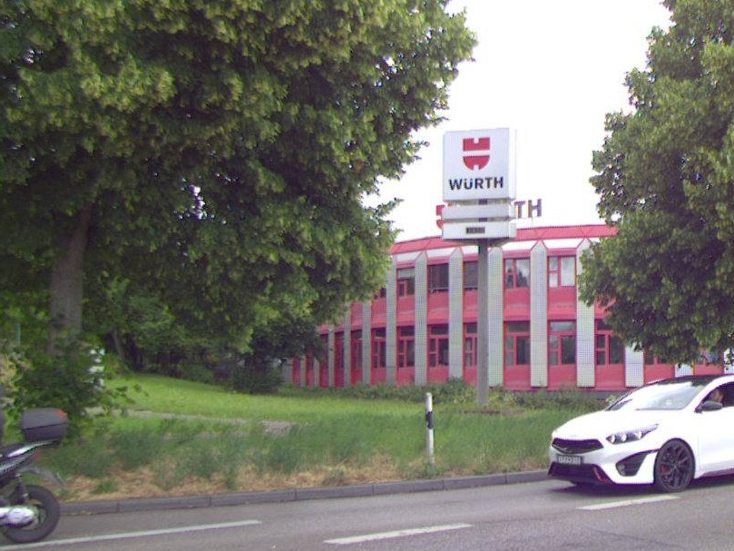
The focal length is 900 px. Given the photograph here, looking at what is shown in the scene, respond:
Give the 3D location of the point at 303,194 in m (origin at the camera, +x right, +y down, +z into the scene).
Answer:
(-0.74, -0.95, 11.56)

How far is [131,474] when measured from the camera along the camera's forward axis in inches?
462

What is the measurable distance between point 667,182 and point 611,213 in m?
3.79

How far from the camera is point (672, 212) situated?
18644mm

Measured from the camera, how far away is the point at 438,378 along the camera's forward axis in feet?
140

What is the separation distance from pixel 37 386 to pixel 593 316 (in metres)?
29.7

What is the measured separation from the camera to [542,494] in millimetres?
10275

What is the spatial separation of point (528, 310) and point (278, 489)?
29.9 metres

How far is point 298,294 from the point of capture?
1226 cm

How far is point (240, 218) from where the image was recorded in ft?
39.8

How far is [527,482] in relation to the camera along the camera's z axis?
12017 mm

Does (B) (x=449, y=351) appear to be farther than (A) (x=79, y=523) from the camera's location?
Yes

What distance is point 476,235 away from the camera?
27692 millimetres

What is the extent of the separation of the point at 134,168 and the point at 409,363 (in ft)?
117

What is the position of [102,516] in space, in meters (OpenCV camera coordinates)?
(-2.80, 2.50, 10.14)

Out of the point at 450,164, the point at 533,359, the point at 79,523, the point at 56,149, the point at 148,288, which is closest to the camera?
the point at 79,523

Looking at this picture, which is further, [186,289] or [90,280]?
[186,289]

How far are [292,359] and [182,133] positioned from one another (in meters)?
46.5

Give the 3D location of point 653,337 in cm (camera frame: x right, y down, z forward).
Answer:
(647, 131, 1964)

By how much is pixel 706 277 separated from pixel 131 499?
12.3 m

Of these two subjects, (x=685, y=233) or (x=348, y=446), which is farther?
(x=685, y=233)

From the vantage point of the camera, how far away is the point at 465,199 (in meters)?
28.0

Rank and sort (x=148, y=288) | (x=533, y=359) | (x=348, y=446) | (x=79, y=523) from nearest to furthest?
(x=79, y=523), (x=348, y=446), (x=148, y=288), (x=533, y=359)
